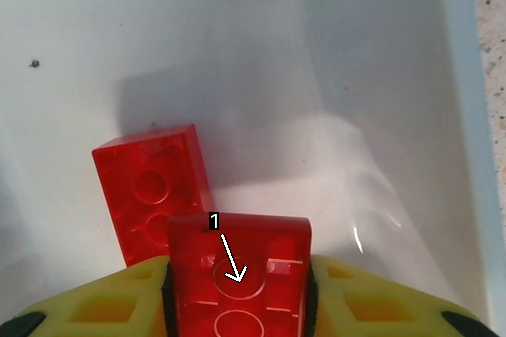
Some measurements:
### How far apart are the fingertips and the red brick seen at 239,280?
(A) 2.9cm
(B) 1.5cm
B

